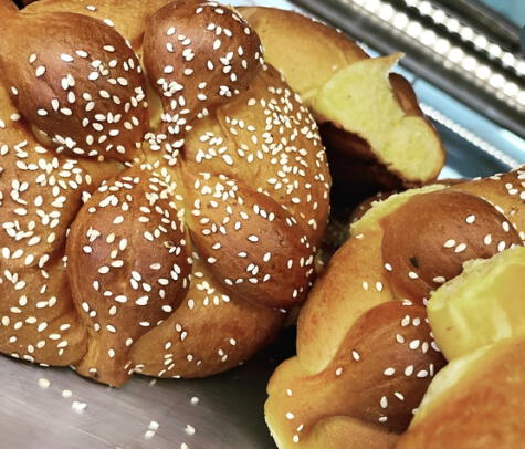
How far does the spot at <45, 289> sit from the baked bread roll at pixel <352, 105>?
12.2cm
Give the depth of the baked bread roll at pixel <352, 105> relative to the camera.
36.3cm
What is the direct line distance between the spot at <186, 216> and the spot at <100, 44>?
5.7cm
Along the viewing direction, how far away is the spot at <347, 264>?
32.8cm
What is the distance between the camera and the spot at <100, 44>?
30.3cm
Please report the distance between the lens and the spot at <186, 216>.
32.4cm
